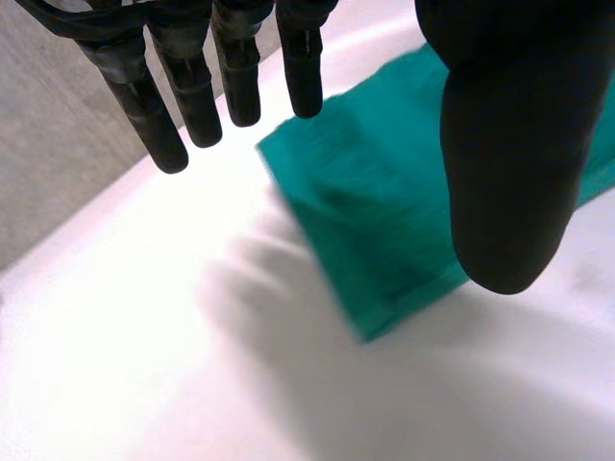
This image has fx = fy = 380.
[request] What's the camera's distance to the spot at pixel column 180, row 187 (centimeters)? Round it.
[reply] 40
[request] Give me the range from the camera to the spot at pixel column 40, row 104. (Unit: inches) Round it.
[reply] 22
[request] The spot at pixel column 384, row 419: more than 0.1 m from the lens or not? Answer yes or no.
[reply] Yes.
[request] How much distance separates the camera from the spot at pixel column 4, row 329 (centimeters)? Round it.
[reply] 35
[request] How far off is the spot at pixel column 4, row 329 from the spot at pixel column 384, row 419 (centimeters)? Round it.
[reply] 38
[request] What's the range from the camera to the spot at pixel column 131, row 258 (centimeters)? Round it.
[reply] 33
